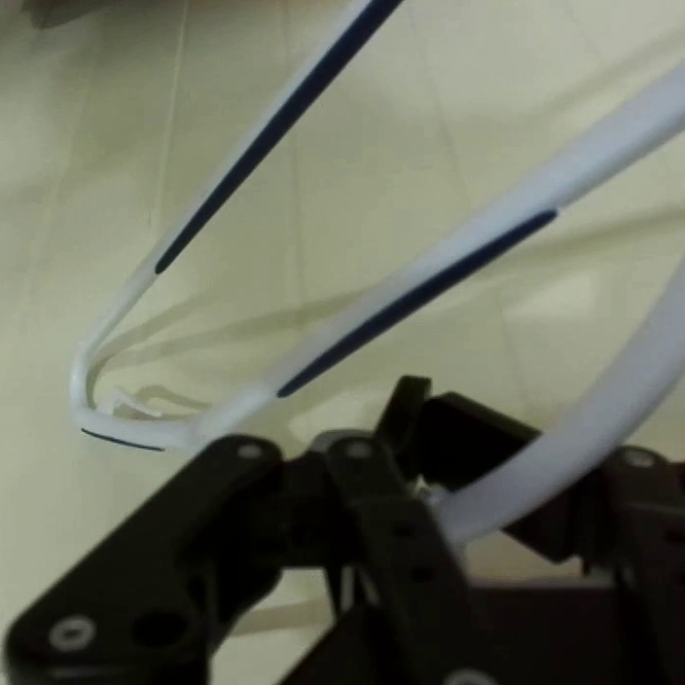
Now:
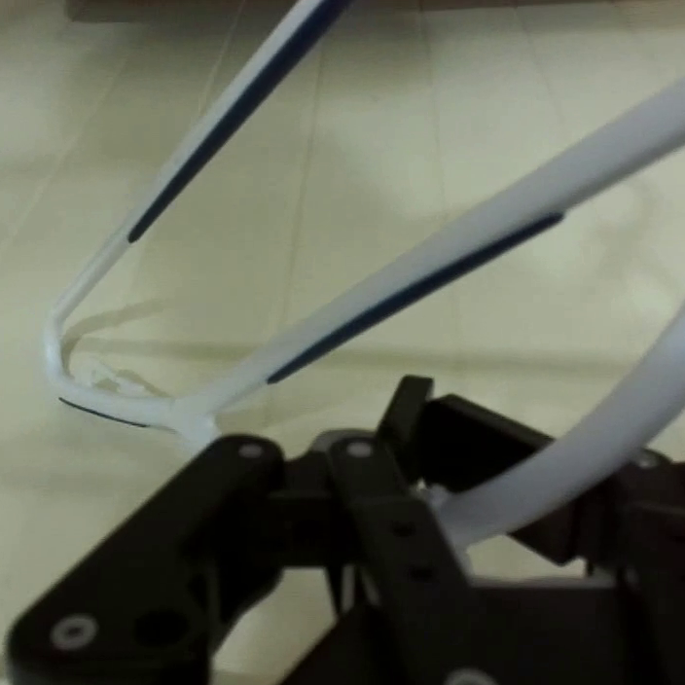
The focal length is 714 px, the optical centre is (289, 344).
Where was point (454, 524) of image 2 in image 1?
on the gripper
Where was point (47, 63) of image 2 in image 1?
[27, 83]
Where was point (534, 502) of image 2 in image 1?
on the gripper
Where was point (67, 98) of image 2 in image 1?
[52, 112]
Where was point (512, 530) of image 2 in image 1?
on the gripper
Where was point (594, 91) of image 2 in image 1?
out of view
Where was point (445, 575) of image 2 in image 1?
on the gripper
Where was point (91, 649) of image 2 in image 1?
on the gripper
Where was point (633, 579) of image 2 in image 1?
on the gripper
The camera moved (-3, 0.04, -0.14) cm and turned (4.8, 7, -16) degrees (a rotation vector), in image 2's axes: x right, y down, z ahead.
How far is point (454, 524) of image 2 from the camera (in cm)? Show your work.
Same point in image 1: it moves with the camera, so can't triangulate
Depth by eye ≈ 9.9 cm
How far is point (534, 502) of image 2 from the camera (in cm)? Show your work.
Same point in image 1: it moves with the camera, so can't triangulate
Depth by eye ≈ 10.4 cm
